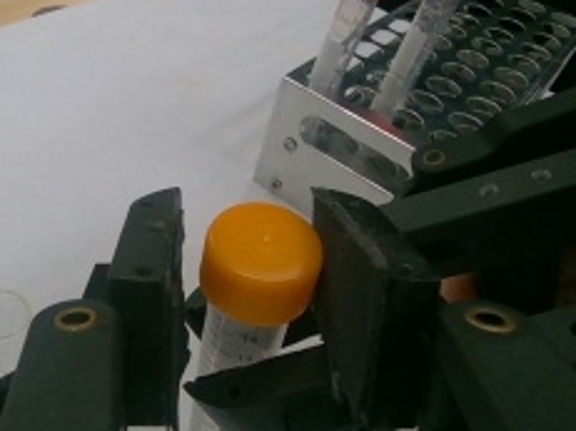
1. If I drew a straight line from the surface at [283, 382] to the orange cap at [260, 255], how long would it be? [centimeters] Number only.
2.7
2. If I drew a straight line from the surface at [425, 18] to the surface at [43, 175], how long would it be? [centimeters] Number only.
22.0
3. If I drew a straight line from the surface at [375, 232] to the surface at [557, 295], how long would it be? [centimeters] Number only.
8.1
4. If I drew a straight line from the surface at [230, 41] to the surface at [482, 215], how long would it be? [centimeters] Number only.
35.9
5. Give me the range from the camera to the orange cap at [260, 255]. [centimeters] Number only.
9.4
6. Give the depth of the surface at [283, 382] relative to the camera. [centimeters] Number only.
10.3
